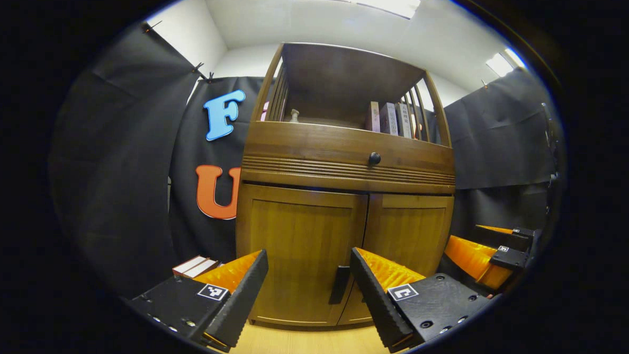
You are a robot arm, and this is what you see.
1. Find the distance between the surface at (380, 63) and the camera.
48.9 cm.
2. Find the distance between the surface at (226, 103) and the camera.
79.3 cm.
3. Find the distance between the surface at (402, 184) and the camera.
33.7 cm.
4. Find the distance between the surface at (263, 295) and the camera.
30.1 cm.
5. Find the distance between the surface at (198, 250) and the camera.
65.8 cm.
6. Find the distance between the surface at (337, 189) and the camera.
33.2 cm.
